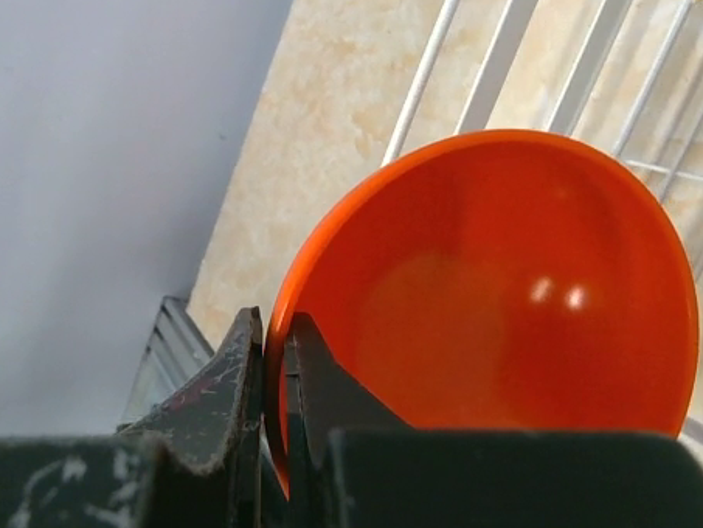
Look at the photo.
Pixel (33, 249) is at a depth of 647 millimetres.
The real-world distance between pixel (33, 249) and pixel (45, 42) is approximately 223 millimetres.
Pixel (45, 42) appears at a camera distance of 579 millimetres.
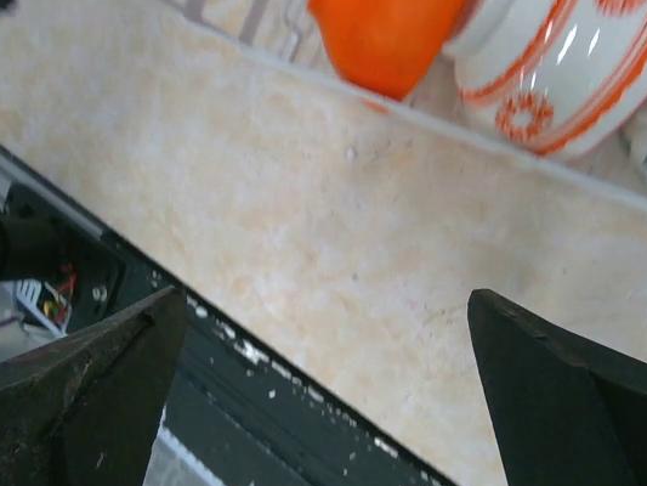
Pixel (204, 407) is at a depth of 410 millimetres.
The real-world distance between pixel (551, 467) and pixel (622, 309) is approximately 214 millimetres.
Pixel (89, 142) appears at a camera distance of 489 millimetres.
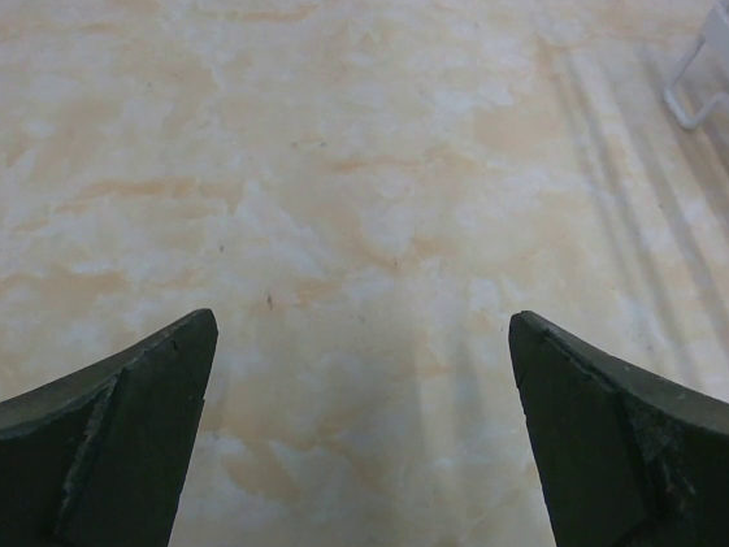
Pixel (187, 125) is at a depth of 258 millimetres.
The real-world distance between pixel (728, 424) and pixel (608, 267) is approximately 170 millimetres.
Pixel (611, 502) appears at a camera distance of 90 millimetres.
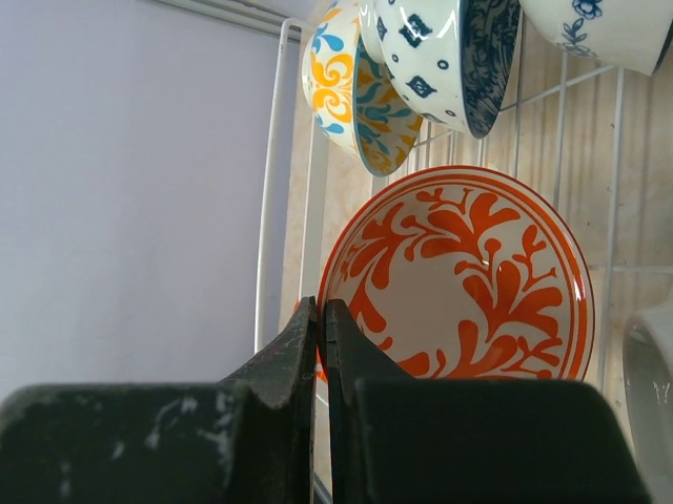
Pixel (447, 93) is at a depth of 162 millimetres.
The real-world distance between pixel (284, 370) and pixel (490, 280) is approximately 124 millimetres.
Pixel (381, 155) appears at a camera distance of 277 millimetres.
